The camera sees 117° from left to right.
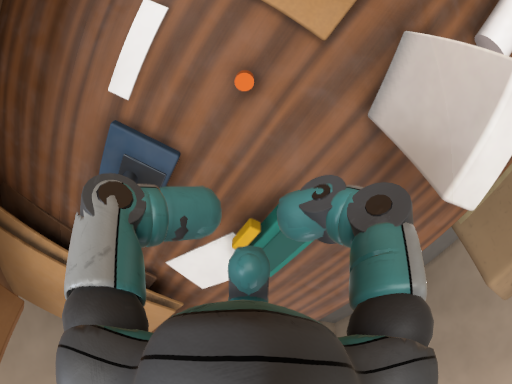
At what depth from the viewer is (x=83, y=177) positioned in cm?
35.9

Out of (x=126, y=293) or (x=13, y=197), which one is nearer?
(x=126, y=293)

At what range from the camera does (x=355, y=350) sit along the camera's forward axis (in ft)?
0.141

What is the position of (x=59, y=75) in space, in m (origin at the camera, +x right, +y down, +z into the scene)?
(-0.279, -0.165, 0.251)

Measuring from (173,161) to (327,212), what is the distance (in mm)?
280

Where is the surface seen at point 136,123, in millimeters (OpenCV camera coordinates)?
(-163, -93, 306)

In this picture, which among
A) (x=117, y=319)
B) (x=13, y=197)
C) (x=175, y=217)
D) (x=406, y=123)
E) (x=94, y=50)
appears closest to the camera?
(x=117, y=319)

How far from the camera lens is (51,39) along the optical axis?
217 mm

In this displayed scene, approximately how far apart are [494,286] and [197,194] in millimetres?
651

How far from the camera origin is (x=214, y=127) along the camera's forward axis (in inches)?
12.38

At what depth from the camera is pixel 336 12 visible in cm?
21.6

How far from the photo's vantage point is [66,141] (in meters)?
0.316

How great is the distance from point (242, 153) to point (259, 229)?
0.118 m

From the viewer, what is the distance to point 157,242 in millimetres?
85

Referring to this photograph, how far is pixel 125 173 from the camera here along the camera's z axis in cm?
32.5

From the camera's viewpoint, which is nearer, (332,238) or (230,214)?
(332,238)

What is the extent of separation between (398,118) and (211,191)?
8.90 inches

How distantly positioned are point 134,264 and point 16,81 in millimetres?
440

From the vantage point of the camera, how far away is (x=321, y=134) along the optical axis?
32.0 centimetres

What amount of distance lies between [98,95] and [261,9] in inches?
9.33

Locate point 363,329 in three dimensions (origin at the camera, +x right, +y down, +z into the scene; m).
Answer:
(0.026, 0.034, 0.051)

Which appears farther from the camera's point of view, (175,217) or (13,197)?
(13,197)

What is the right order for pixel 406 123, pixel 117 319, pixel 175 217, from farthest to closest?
1. pixel 406 123
2. pixel 175 217
3. pixel 117 319
